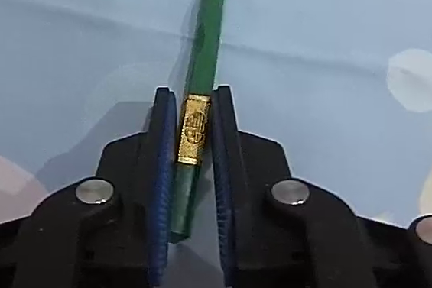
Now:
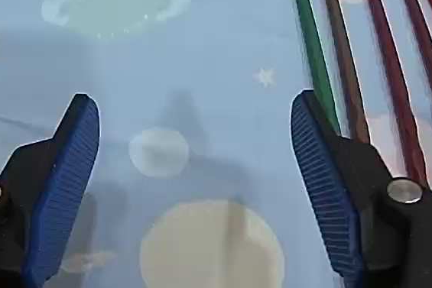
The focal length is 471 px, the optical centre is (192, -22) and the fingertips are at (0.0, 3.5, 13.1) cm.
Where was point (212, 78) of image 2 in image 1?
out of view
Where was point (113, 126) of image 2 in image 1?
[357, 48]
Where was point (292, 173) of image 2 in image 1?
out of view
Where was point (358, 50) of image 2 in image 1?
out of view
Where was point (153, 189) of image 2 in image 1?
[418, 125]
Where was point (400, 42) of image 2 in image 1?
out of view
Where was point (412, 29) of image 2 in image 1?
out of view
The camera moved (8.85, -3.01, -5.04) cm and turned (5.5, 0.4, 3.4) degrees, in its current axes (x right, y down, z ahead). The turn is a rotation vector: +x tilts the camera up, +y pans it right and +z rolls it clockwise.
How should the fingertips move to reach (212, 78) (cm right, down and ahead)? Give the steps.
In image 1: out of view, so can't triangulate
Depth: about 21.0 cm
Right of the camera = (x - centre x) * depth / focal length = (212 - 192) * 21.0 / 471 = 0.9 cm
Down from the camera = (y - centre y) * depth / focal length = (78 - (-22)) * 21.0 / 471 = 4.5 cm
Offset = (right, down, depth) - fingertips = (0.9, 4.5, 21.0) - (0.0, 3.5, 13.1) = (0.9, 1.0, 7.9) cm
Between the fingers? no
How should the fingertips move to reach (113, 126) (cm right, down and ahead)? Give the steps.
In image 1: (357, 48)
Lens distortion: noticeable, but triangulation still works here
Without the rotation = (357, 48) rotated by (-5.5, -0.4, -3.4) degrees = (362, 85)
Disparity in x = 362 - 113 = 249 px
Pixels from centre = 362 - 192 = 170 px
Depth = (focal length * move right - pixels from centre * move ahead) / disparity = (471 * 8.85 - 170 * (-5.04)) / 249 = (4168.35 - (-856.8)) / 249 = 5025.15 / 249 = 20.2 cm
Right of the camera: about -3.6 cm
Down from the camera: about 6.6 cm
Offset = (right, down, depth) - fingertips = (-3.6, 6.6, 20.2) - (0.0, 3.5, 13.1) = (-3.6, 3.1, 7.1) cm
Between the fingers? no
